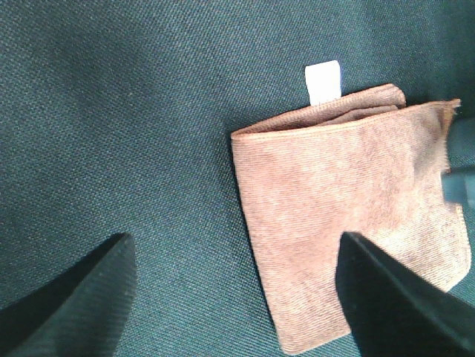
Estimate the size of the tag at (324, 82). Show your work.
Physical size ≈ 2.7 cm
Endpoints: (320, 63), (328, 101)
Size in the image = √((328 - 320)² + (101 - 63)²) = 39 px
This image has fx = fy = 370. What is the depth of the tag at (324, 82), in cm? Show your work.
Distance from the camera = focal length · physical size / size in the image = 370 · 2.7 / 39 = 25.6 cm
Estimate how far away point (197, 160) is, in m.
0.228
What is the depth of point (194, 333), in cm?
23.2
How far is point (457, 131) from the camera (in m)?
0.301
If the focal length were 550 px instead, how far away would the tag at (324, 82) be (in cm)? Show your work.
Distance from the camera = focal length · physical size / size in the image = 550 · 2.7 / 39 = 38.1 cm
